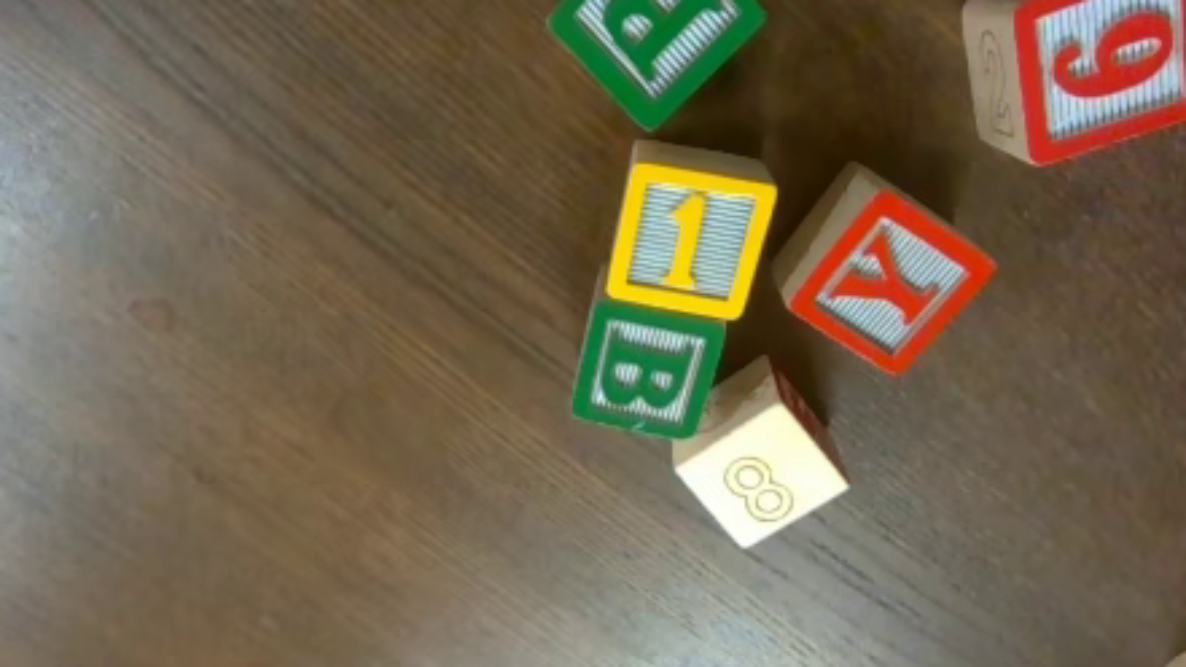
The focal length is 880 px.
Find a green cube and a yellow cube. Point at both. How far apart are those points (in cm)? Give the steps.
Green cube: pixel (652, 348), depth ≈ 19.7 cm
Yellow cube: pixel (697, 194), depth ≈ 18.0 cm
Gap across the image ≈ 3.0 cm
Depth gap = 19.7 − 18.0 = 1.7 cm
Straight-line distance = √(gap across the image² + depth gap²) = √(3.0² + 1.7²) = 3.4 cm
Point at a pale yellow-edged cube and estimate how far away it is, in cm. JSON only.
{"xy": [759, 466], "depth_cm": 20.7}
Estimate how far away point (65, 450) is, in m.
0.279
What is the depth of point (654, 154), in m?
0.185
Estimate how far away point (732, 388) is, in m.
0.216
